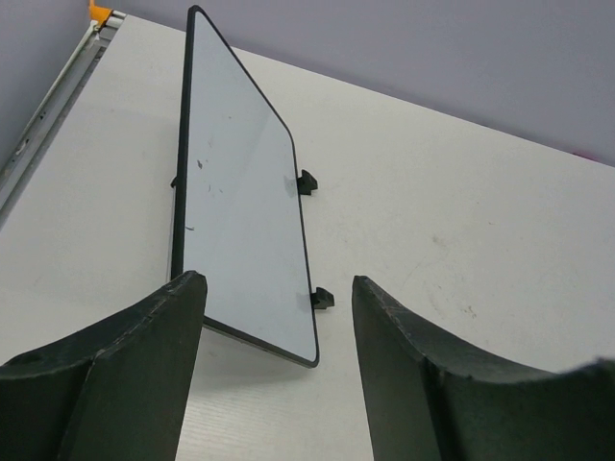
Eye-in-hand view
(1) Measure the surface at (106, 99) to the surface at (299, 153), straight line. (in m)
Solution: It's about 0.253 m.
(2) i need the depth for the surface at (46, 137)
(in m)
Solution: Its depth is about 0.468 m.
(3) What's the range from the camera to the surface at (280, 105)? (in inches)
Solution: Close to 23.3 in.
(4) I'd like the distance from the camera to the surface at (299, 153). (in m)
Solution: Its depth is about 0.554 m.
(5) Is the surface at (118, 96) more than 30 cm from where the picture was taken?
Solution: yep
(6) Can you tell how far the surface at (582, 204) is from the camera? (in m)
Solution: 0.676 m, roughly.
